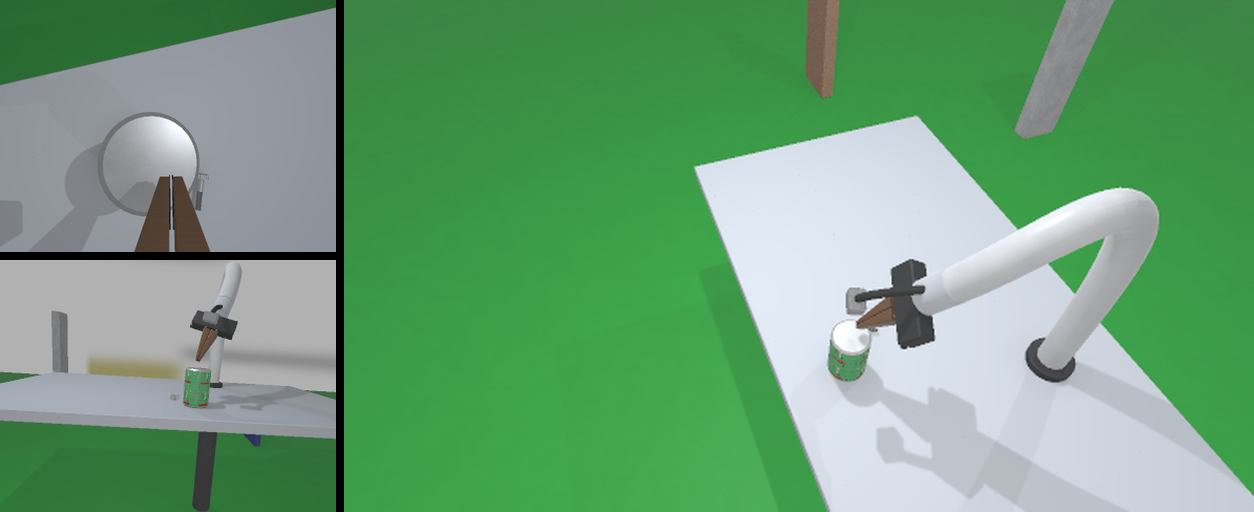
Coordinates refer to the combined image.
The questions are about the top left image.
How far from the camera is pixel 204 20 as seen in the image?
1024mm

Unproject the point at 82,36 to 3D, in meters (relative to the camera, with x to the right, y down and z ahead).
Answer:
(-0.409, -0.428, 0.851)

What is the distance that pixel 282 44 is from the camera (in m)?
0.312

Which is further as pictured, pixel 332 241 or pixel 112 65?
pixel 332 241

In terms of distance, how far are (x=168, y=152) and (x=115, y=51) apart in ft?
2.890

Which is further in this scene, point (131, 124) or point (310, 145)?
point (310, 145)

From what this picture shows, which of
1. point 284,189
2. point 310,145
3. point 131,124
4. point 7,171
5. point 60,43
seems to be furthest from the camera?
point 60,43

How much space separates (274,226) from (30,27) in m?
1.111

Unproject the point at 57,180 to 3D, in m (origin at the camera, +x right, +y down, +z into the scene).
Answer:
(-0.127, 0.063, 0.206)

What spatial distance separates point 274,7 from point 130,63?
4.491 ft

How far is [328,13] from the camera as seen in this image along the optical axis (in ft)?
1.149

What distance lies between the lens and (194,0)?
1.024 metres

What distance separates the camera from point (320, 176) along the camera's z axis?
11.66 inches

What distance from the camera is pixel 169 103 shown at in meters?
0.250

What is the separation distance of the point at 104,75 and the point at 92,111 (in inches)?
1.98

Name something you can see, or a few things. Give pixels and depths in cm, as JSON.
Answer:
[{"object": "can", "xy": [145, 159], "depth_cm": 12.4}, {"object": "bolt", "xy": [200, 190], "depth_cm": 23.1}]

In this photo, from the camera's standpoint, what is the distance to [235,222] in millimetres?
251

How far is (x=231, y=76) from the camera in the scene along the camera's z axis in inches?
11.00
